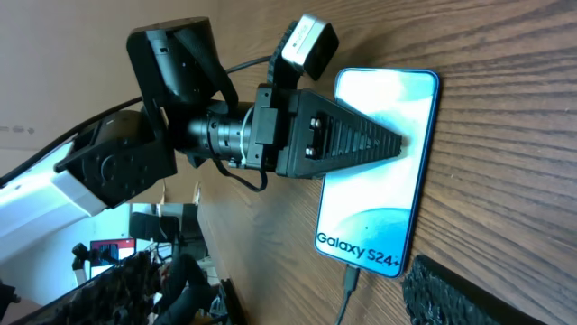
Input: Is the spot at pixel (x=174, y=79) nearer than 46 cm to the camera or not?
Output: Yes
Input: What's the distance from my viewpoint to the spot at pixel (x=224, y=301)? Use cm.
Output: About 57.1 cm
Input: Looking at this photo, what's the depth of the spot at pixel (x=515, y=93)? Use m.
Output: About 0.167 m
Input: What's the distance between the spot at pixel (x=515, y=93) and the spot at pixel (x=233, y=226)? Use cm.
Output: About 53.6 cm
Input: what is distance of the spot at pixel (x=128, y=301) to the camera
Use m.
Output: About 0.075 m
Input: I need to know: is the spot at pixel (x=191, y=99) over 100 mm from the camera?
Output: Yes
